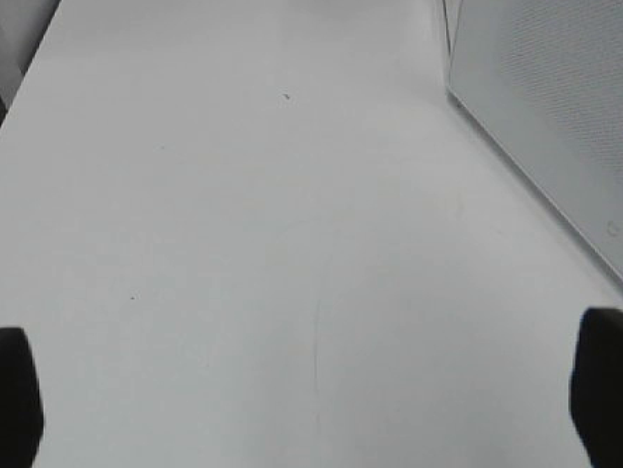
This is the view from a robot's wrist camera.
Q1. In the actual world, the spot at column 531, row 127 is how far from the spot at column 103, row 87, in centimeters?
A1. It's about 33.5 cm.

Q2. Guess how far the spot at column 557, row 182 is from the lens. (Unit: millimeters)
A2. I'd say 449 mm.

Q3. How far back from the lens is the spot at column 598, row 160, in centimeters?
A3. Roughly 40.1 cm.

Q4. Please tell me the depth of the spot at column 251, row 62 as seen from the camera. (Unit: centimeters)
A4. Somewhere near 57.9 cm.

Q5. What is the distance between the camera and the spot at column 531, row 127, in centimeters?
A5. 45.3 cm.

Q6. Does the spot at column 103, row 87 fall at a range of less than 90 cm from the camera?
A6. Yes

